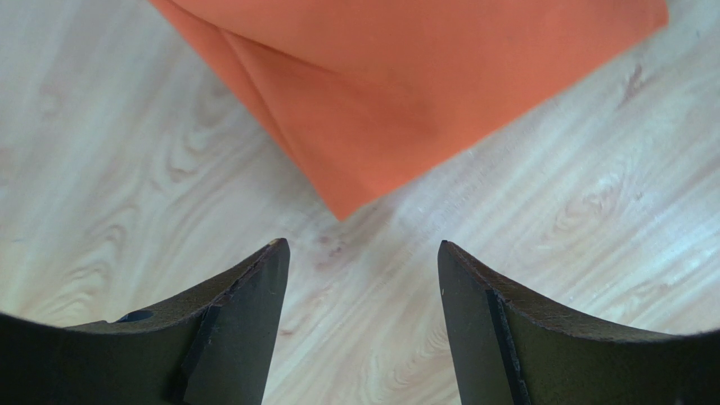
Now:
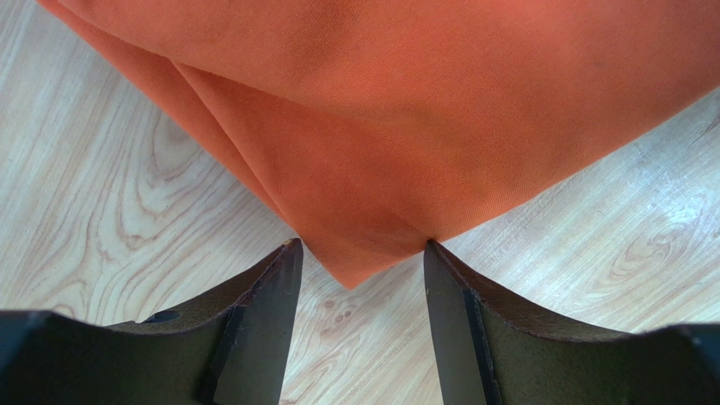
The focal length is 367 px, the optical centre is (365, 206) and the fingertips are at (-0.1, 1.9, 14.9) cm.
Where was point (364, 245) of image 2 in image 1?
[352, 184]
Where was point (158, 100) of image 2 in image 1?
[210, 61]
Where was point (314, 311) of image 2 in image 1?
[311, 245]
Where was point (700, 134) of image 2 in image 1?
[612, 110]
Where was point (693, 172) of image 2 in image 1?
[612, 142]
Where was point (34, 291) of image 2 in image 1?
[98, 212]
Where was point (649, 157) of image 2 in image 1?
[575, 127]
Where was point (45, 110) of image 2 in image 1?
[128, 68]
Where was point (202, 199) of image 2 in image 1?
[233, 141]
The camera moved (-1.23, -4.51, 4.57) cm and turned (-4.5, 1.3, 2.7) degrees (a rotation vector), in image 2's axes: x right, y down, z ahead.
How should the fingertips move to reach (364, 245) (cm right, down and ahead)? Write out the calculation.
Same point in image 1: (352, 184)
Lens distortion: small
Corrected for the turn = (352, 184) rotated by (4.5, -1.3, -2.7) degrees = (342, 156)
Shift in y = 156 − 245 = -89 px
Pixels from centre = 156 − 206 = -50 px
Depth = (focal length × move down − pixels from centre × move ahead) / shift = (367 × (-4.51) − (-50) × 4.57) / (-89) = (-1655.17 − (-228.5)) / (-89) = -1426.67 / (-89) = 16.0 cm
Right of the camera = (x − centre x) × depth / focal length = (364 − 365) × 16.0 / 367 = 0.0 cm
Down from the camera = (y − centre y) × depth / focal length = (245 − 206) × 16.0 / 367 = 1.7 cm
Offset = (right, down, depth) − fingertips = (0.0, 1.7, 16.0) − (-0.1, 1.9, 14.9) = (0.1, -0.2, 1.1) cm
Between the fingers? maybe
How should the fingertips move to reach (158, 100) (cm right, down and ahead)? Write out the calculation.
Same point in image 1: (210, 61)
Lens distortion: small
Corrected for the turn = (210, 61) rotated by (4.5, -1.3, -2.7) degrees = (187, 33)
Shift in y = 33 − 100 = -67 px
Pixels from centre = 33 − 206 = -173 px
Depth = (focal length × move down − pixels from centre × move ahead) / shift = (367 × (-4.51) − (-173) × 4.57) / (-67) = (-1655.17 − (-790.61)) / (-67) = -864.56 / (-67) = 12.9 cm
Right of the camera = (x − centre x) × depth / focal length = (158 − 365) × 12.9 / 367 = -7.3 cm
Down from the camera = (y − centre y) × depth / focal length = (100 − 206) × 12.9 / 367 = -3.7 cm
Offset = (right, down, depth) − fingertips = (-7.3, -3.7, 12.9) − (-0.1, 1.9, 14.9) = (-7.2, -5.6, -2.0) cm
Between the fingers? no
